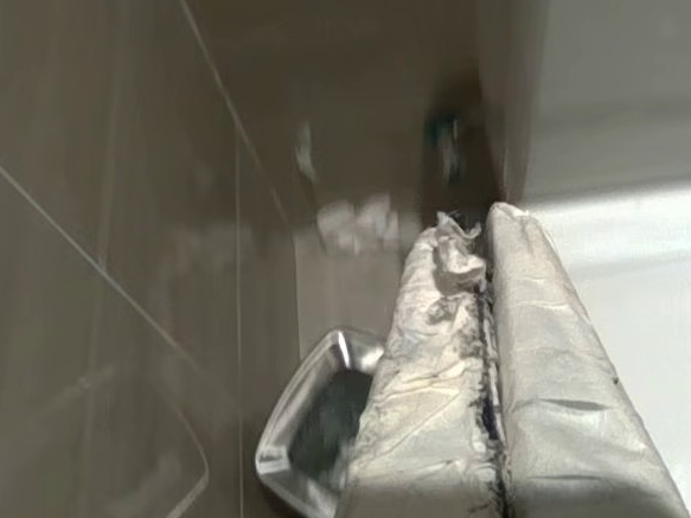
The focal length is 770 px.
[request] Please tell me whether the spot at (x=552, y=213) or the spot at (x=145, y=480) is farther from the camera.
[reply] The spot at (x=552, y=213)
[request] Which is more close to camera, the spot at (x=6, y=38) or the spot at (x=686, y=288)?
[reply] The spot at (x=6, y=38)
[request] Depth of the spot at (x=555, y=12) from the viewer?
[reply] 19.5 inches
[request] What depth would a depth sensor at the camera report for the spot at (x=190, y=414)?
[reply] 27.0 inches
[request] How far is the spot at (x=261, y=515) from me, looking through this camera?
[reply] 33.5 inches
